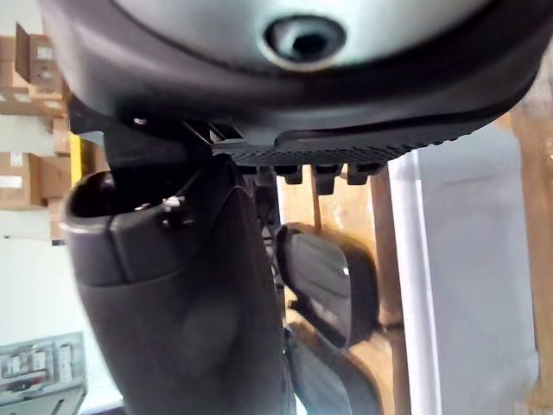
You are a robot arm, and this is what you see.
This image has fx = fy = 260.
Operator: Find the distance between point column 460, row 66 and the camera. Give it in mm. Leave out the unit.
Robot: 46
Operator: How far does the camera sit from point column 262, row 336, in mm? Leave out the unit.
Robot: 71
Operator: What's the distance to point column 306, row 160 from the camera position, in mm? Leave out the unit.
Robot: 91
Operator: Can you estimate how far point column 256, row 247 is from point column 86, row 186, in mm? Leave out the unit.
Robot: 41
